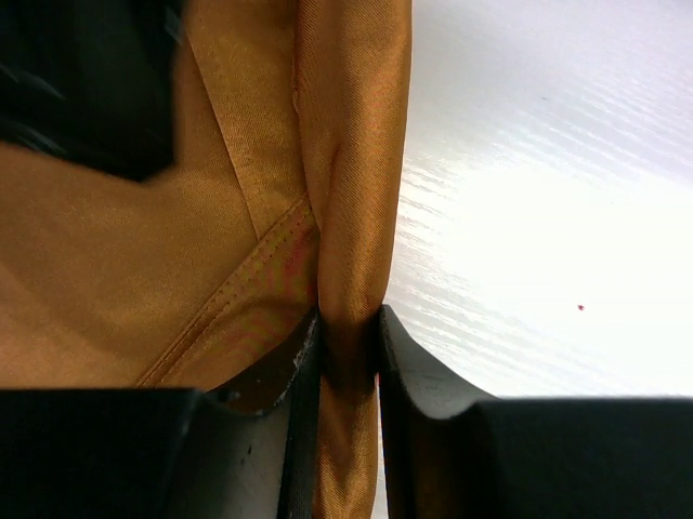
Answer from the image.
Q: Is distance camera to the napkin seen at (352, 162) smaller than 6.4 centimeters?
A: No
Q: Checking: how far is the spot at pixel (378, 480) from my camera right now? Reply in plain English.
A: Estimated at 15.6 centimeters.
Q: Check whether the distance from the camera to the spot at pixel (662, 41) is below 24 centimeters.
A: Yes
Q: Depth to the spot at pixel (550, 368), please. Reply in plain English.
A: The camera is 15.7 centimeters from the spot at pixel (550, 368).
